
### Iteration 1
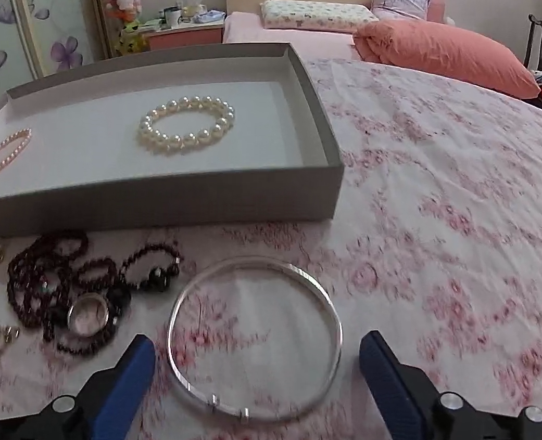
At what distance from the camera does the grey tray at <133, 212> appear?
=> 14.4 centimetres

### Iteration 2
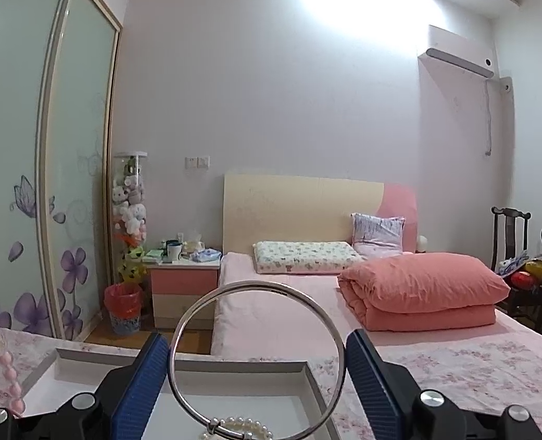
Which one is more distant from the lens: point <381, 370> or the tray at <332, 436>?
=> The tray at <332, 436>
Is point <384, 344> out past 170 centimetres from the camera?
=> No
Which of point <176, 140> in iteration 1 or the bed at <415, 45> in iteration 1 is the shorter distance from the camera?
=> Point <176, 140> in iteration 1
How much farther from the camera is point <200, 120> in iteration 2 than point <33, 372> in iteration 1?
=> 208.4 centimetres

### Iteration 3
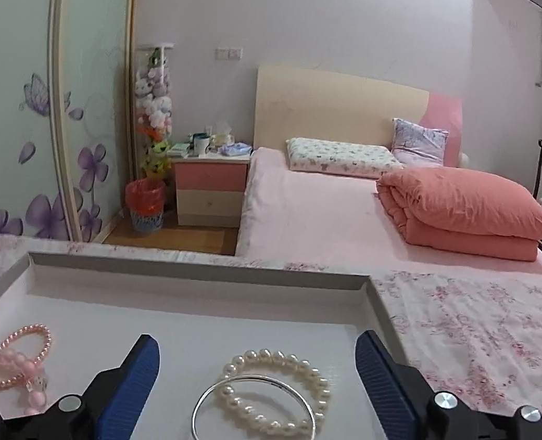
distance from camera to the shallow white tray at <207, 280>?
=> 26.2 centimetres
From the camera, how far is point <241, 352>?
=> 21.5 centimetres
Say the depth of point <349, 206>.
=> 132.1 centimetres
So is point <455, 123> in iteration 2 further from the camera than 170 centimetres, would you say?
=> Yes
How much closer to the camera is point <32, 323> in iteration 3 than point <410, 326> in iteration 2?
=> 91.2 centimetres

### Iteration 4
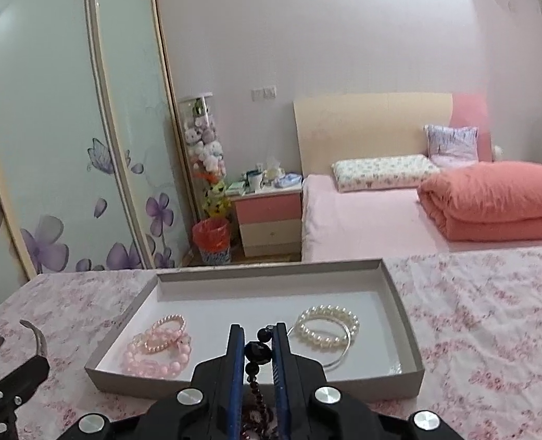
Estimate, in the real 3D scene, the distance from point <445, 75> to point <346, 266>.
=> 225.1 centimetres
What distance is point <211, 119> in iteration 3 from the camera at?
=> 206.7 centimetres
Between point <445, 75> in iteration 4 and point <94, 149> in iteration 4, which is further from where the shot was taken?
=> Point <445, 75> in iteration 4
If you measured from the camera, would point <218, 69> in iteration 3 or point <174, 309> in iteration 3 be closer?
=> Point <174, 309> in iteration 3
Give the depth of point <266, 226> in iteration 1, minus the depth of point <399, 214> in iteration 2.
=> -214.9 centimetres
